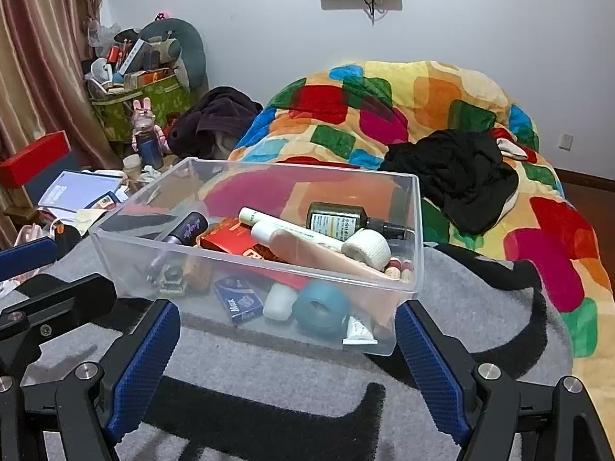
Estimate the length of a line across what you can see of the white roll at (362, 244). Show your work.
True size ≈ 3.9 cm
Opposite edges: (348, 238), (390, 257)
Apparent size = sqrt((390 - 348)^2 + (257 - 238)^2) = 46 px
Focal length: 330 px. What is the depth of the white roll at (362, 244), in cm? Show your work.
Distance from the camera = focal length * true size / apparent size = 330 * 3.9 / 46 = 28.0 cm
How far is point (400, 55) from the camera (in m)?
1.442
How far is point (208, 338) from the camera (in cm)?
23.4
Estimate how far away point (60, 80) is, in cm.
136.6
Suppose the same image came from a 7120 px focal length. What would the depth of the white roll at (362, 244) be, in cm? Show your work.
Distance from the camera = focal length * true size / apparent size = 7120 * 3.9 / 46 = 603.7 cm
